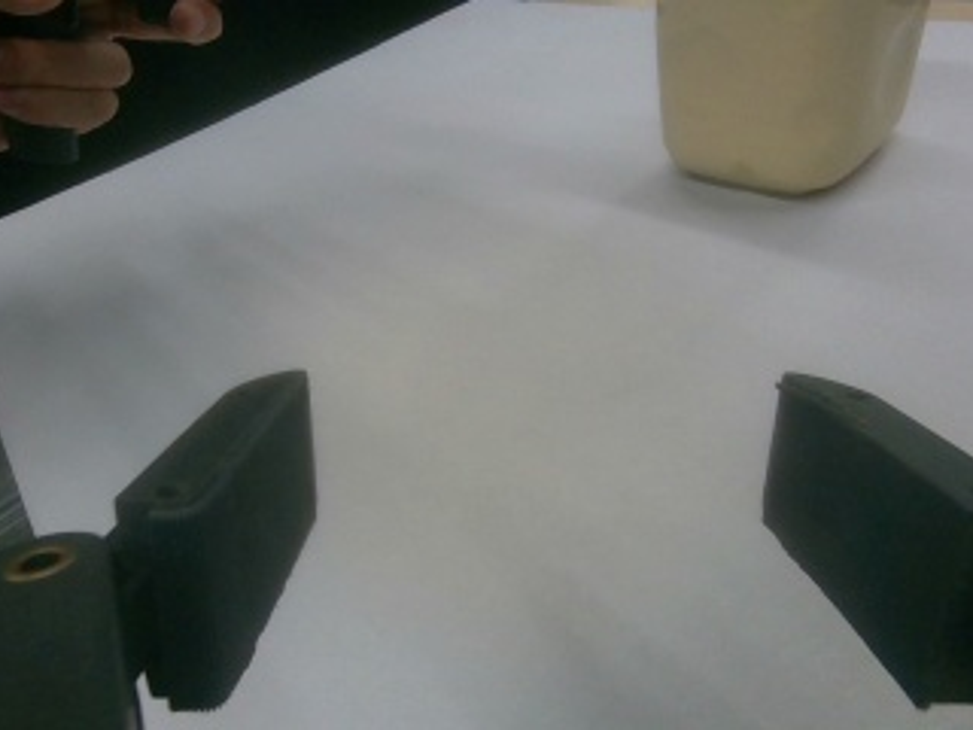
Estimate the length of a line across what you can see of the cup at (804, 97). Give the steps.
Real size ≈ 9.6 cm
Edge pixels: (661, 97), (904, 97)
Size in pixels = 904 − 661 = 243 px
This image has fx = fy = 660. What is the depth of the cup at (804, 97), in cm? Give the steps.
Depth = focal length × real size / size in pixels = 660 × 9.6 / 243 = 26.1 cm
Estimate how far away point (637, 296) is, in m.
0.251
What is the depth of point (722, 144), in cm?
27.5
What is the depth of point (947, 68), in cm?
33.3
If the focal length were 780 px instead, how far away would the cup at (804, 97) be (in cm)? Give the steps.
Depth = focal length × real size / size in pixels = 780 × 9.6 / 243 = 30.8 cm
